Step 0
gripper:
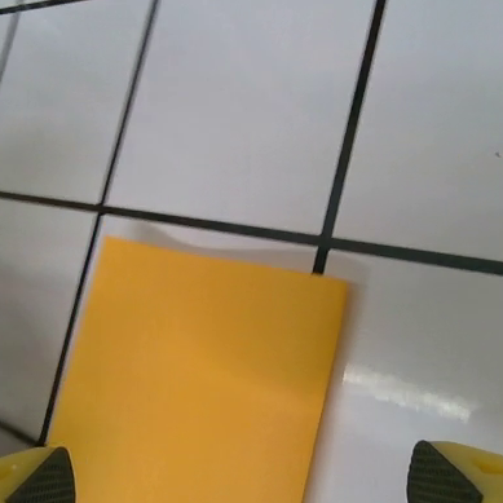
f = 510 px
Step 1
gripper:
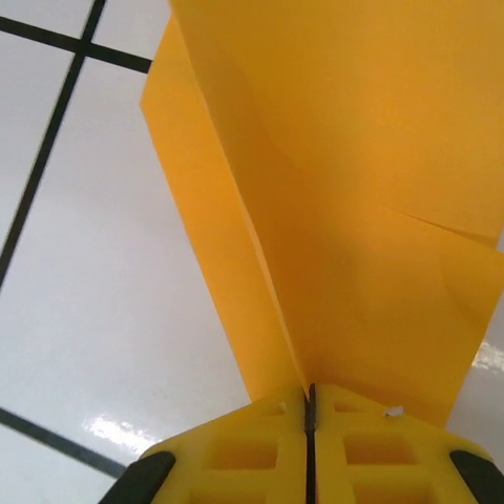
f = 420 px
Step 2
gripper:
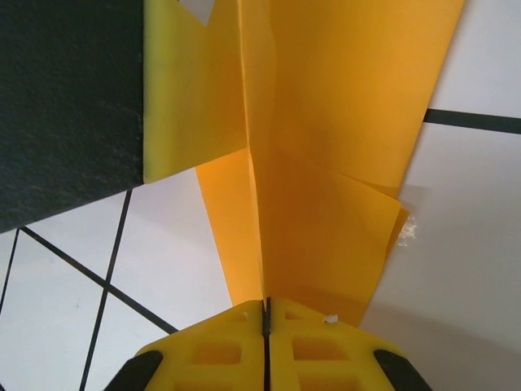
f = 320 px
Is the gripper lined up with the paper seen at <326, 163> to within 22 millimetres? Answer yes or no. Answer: No
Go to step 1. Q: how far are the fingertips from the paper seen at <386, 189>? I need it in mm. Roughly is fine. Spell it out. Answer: Fifty-three millimetres
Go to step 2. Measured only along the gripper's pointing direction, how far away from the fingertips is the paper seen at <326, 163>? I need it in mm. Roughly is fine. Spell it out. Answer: Twenty-six millimetres
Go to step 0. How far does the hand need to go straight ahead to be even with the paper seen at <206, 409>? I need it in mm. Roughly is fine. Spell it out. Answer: Sixty-six millimetres
